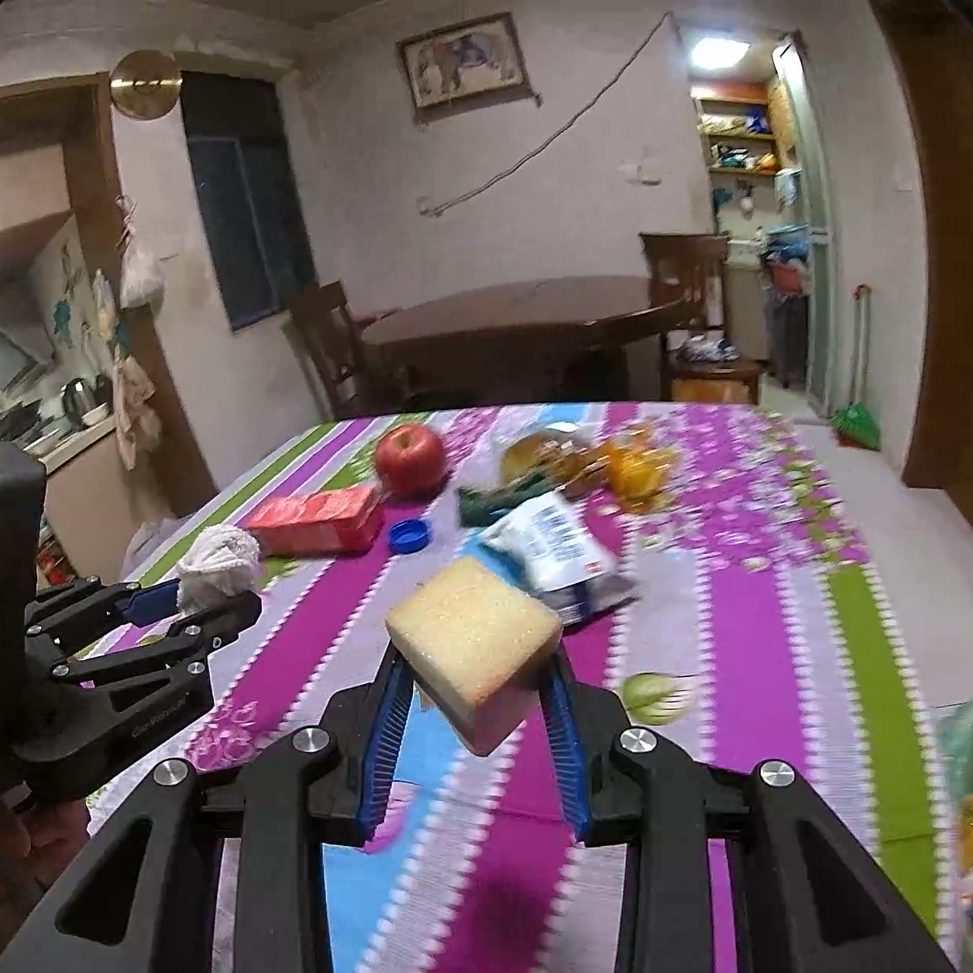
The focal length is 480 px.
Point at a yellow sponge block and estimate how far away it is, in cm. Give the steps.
Pixel: (472, 636)
Edges: (425, 691), (543, 603)
Size in the image = √((543 − 425)² + (691 − 603)²) = 147 px
Actual size ≈ 3.3 cm
Depth = focal length × actual size ÷ size in the image = 480 × 3.3 ÷ 147 = 10.8 cm
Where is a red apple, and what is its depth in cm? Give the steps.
Pixel: (408, 459)
Edges: (408, 424), (413, 503)
Size in the image = √((413 − 408)² + (503 − 424)²) = 79 px
Actual size ≈ 8.3 cm
Depth = focal length × actual size ÷ size in the image = 480 × 8.3 ÷ 79 = 50.4 cm
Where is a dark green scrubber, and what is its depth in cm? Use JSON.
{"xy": [503, 496], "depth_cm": 41.6}
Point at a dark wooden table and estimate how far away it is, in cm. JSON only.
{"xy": [523, 326], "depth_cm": 115.3}
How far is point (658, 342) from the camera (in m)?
2.005
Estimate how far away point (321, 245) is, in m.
2.165
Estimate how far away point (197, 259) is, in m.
1.368
